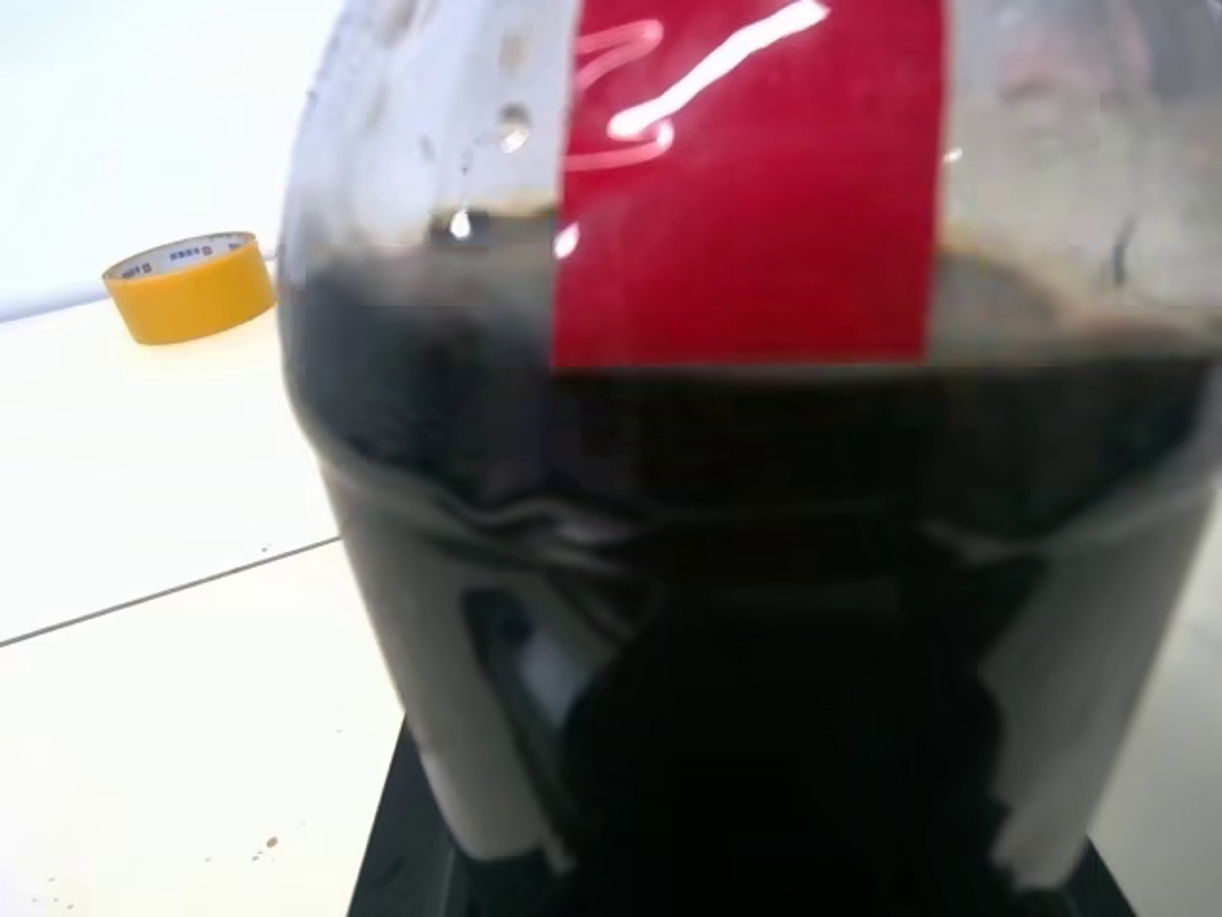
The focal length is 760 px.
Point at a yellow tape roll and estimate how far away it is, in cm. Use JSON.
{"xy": [191, 285], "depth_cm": 40.9}
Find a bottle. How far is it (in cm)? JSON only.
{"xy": [747, 480], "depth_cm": 10.1}
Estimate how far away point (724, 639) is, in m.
0.087
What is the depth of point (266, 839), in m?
0.161
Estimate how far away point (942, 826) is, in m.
0.082
